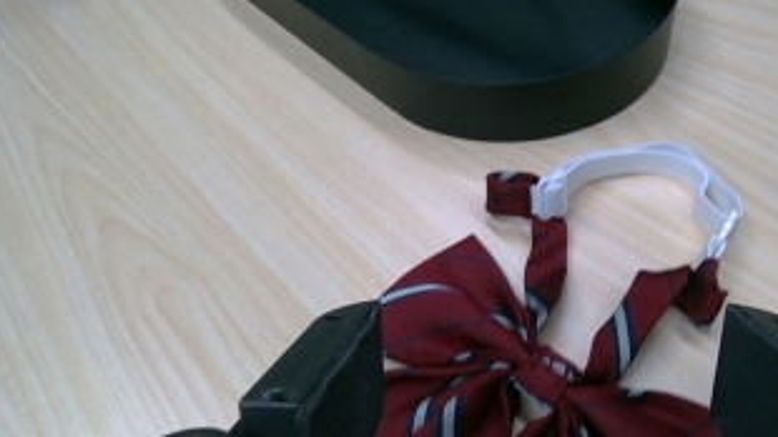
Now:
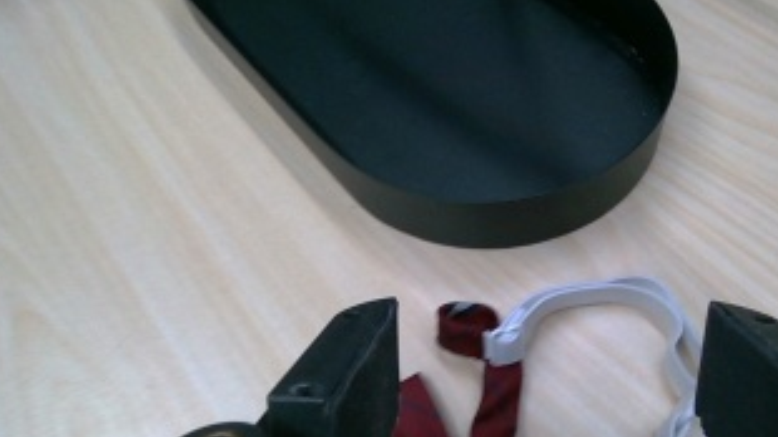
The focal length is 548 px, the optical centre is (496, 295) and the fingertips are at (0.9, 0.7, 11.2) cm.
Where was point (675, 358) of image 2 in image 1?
[704, 200]
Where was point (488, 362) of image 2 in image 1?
[535, 219]
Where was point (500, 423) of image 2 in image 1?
[551, 264]
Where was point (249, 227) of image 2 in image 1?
[305, 142]
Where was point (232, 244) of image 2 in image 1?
[290, 156]
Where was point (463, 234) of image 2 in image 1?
[496, 128]
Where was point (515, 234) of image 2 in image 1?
[545, 124]
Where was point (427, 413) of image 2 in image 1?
[484, 262]
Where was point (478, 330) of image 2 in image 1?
[525, 185]
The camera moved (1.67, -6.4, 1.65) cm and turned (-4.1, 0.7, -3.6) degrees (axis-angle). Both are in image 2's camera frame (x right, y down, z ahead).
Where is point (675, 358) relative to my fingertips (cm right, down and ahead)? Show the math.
In image 1: (704, 200)
Lens distortion: small
With the camera's turn undone = (704, 200) rotated by (4.1, -0.7, 3.6) degrees = (706, 173)
Disparity in y = 173 - 358 = -185 px
Pixels from centre = 173 - 295 = -122 px
Depth = (focal length × move down - pixels from centre × move ahead) / disparity = (548 × (-6.4) - (-122) × 1.65) / (-185) = (-3507.2 - (-201.3)) / (-185) = -3305.9 / (-185) = 17.9 cm
Right of the camera = (x - centre x) × depth / focal length = (675 - 496) × 17.9 / 548 = 5.8 cm
Down from the camera = (y - centre y) × depth / focal length = (358 - 295) × 17.9 / 548 = 2.1 cm
From the fingertips = (right, down, depth) - fingertips = (5.8, 2.1, 17.9) - (0.9, 0.7, 11.2) = (4.9, 1.4, 6.7) cm
Is that point where the fingertips would close? no
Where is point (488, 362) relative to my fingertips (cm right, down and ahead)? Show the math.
In image 1: (535, 219)
Lens distortion: small
With the camera's turn undone = (535, 219) rotated by (4.1, -0.7, 3.6) degrees = (535, 181)
Disparity in y = 181 - 362 = -181 px
Pixels from centre = 181 - 295 = -114 px
Depth = (focal length × move down - pixels from centre × move ahead) / disparity = (548 × (-6.4) - (-114) × 1.65) / (-181) = (-3507.2 - (-188.1)) / (-181) = -3319.1 / (-181) = 18.3 cm
Right of the camera = (x - centre x) × depth / focal length = (488 - 496) × 18.3 / 548 = -0.3 cm
Down from the camera = (y - centre y) × depth / focal length = (362 - 295) × 18.3 / 548 = 2.2 cm
From the fingertips = (right, down, depth) - fingertips = (-0.3, 2.2, 18.3) - (0.9, 0.7, 11.2) = (-1.2, 1.5, 7.1) cm
Is that point where the fingertips would close? no
